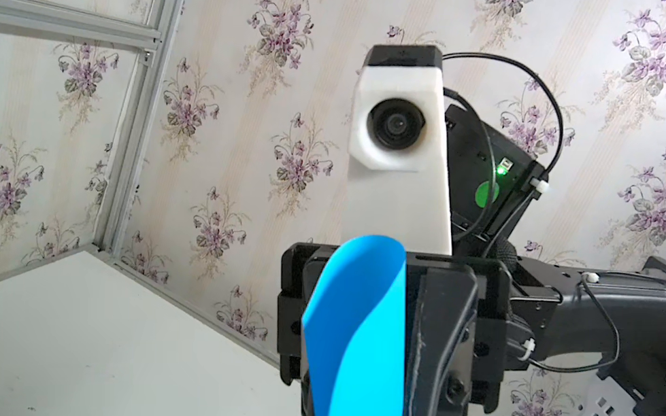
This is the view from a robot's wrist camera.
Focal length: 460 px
The real-world distance between the spot at (281, 92) and the spot at (76, 272) is approximately 0.46 meters.
From the lens, the spot at (281, 92) is about 0.82 meters away.
Between the spot at (318, 355) and the spot at (433, 263), the one lying at greater depth is the spot at (433, 263).
The actual distance between the spot at (84, 139) and the spot at (318, 355) is close to 0.85 meters.
